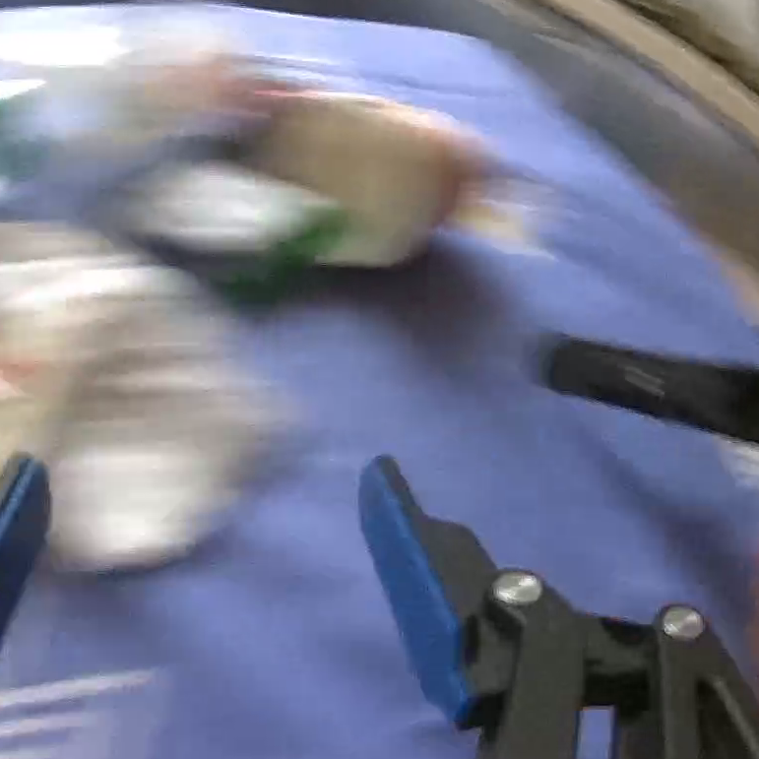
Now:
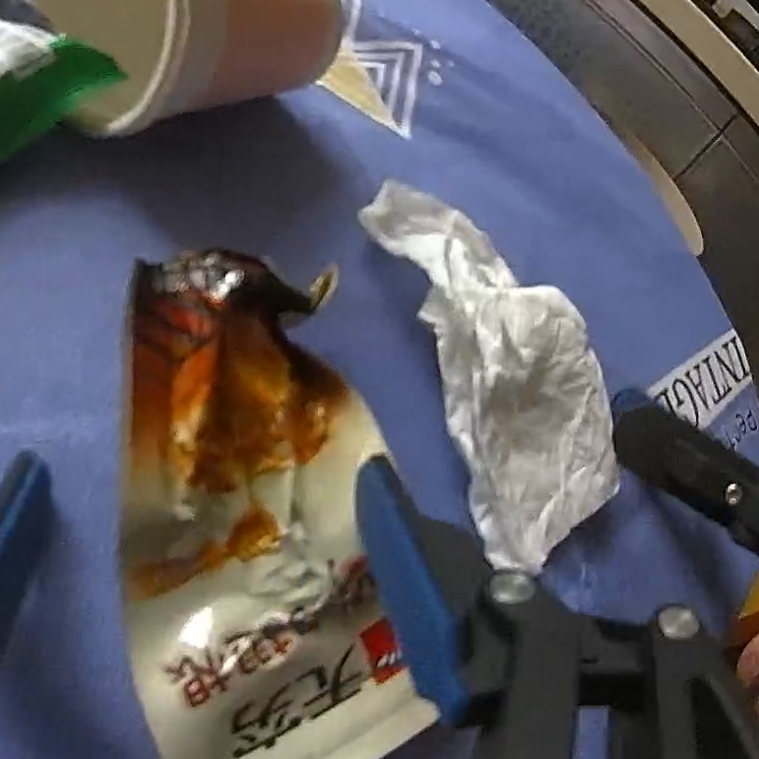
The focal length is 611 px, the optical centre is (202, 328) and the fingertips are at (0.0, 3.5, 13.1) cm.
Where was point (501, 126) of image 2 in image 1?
[605, 248]
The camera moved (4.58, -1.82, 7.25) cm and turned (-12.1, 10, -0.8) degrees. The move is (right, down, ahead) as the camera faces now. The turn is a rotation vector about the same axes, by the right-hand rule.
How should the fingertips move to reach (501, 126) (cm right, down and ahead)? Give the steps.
Same point in image 1: (605, 248)
Lens distortion: too large to triangulate
Estimated depth ≈ 26.9 cm
Right of the camera ≈ 15.1 cm
Down from the camera ≈ -10.2 cm
Offset = (right, down, depth) − fingertips = (15.1, -10.2, 26.9) − (0.0, 3.5, 13.1) = (15.1, -13.7, 13.8) cm
Would closing now pinch that exact spot? no
